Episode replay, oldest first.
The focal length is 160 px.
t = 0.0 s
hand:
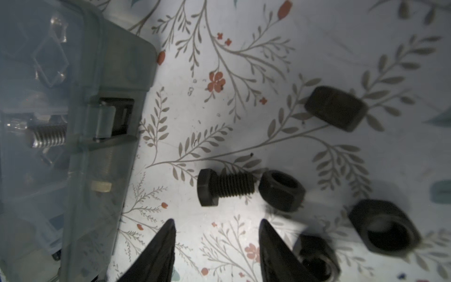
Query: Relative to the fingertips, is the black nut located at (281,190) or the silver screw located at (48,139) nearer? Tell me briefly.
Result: the black nut
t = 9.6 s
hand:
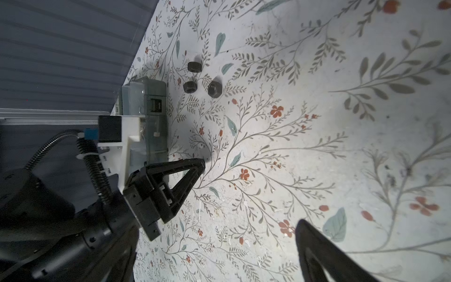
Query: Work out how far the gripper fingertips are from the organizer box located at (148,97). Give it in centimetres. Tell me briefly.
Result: Looks like 29.8 cm.
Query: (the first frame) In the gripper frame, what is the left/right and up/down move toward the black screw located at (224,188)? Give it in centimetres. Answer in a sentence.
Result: That's 0.6 cm to the right and 1.5 cm up.
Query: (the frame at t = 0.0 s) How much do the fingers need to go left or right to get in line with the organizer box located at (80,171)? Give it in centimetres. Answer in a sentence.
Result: My estimate is 8.3 cm to the left.
